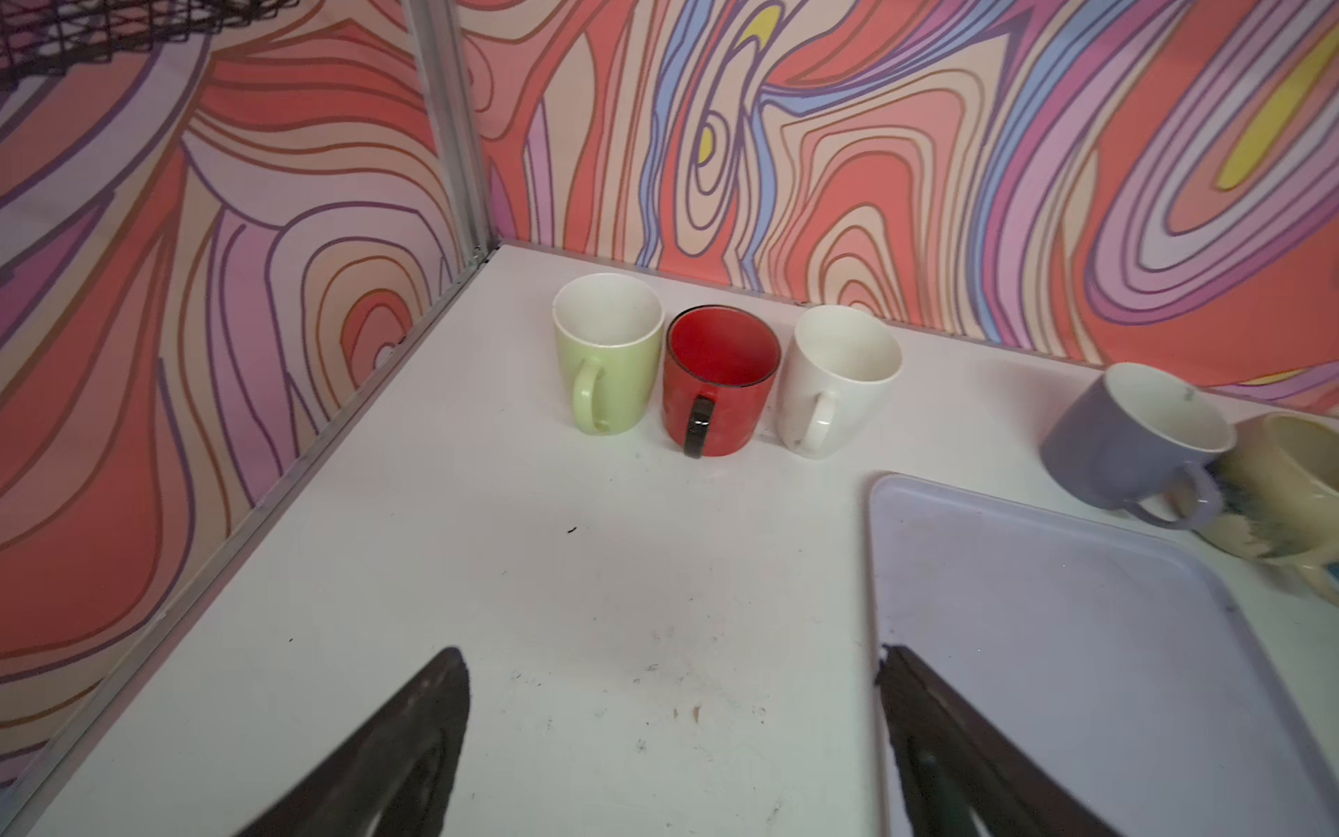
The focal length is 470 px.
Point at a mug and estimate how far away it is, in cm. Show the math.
Position in the image: (1141, 431)
Endpoints: (1121, 508), (1164, 372)
Size in pixels = √((1164 − 1121)² + (508 − 372)²) = 143 px
Physical size ≈ 11.2 cm
Depth = focal length × physical size / size in pixels = 470 × 11.2 / 143 = 36.8 cm
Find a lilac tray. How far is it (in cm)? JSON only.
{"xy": [1081, 629], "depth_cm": 32.8}
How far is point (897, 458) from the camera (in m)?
0.414
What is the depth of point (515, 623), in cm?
29.7
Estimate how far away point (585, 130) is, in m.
0.505
